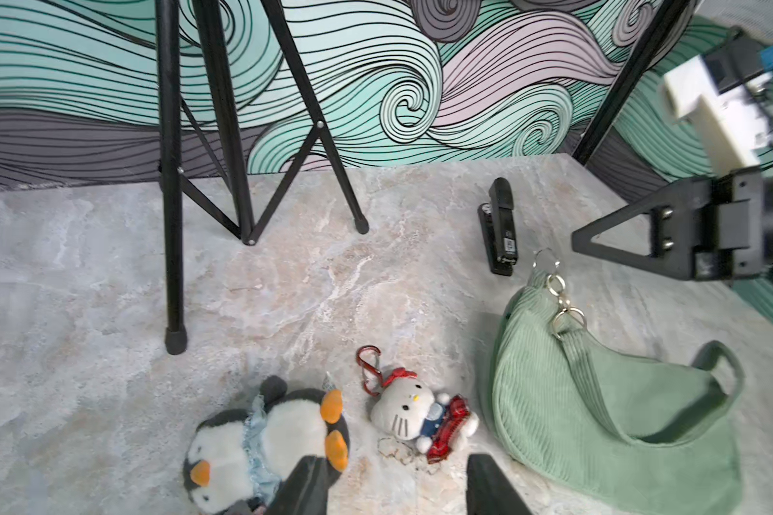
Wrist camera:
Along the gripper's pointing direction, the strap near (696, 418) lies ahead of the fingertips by 0.175 m.
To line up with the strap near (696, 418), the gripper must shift right.
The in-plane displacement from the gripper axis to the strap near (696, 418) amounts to 0.306 m right and 0.173 m down.
